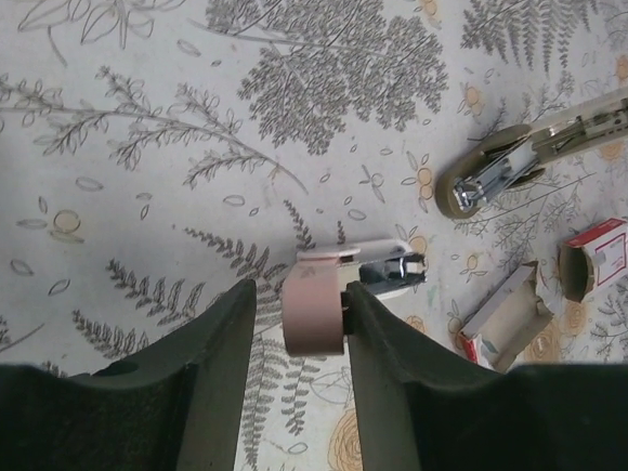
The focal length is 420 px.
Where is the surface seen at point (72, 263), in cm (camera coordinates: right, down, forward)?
(-8.0, 0.9, 13.7)

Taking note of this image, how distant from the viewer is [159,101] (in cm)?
15.1

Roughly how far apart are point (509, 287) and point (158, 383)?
0.753 feet

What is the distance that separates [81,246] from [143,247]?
0.020 metres

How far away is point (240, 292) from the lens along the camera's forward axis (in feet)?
0.419

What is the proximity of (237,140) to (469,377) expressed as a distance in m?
0.128

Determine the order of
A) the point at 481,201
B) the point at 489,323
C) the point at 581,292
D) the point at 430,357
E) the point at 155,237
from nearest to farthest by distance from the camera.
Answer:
the point at 430,357, the point at 155,237, the point at 481,201, the point at 489,323, the point at 581,292

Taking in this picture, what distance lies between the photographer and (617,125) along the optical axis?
208 millimetres

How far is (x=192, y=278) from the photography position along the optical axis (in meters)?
0.157

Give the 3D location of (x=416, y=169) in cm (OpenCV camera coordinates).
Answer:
(5.2, -3.4, 21.5)

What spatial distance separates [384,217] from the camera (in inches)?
8.03

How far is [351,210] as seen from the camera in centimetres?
19.4

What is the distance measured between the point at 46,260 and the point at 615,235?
0.334 m

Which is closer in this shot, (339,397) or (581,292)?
(339,397)

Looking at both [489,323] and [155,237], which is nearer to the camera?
[155,237]

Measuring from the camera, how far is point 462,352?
0.233 meters

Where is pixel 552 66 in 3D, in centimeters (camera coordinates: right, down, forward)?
(15.8, -11.2, 27.8)

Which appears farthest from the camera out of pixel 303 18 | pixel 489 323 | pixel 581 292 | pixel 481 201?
pixel 581 292

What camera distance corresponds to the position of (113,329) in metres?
0.143

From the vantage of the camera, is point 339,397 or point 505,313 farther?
point 505,313

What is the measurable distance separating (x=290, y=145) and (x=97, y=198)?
78 mm

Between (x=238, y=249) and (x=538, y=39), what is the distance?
9.51 inches

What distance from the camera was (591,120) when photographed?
214 millimetres
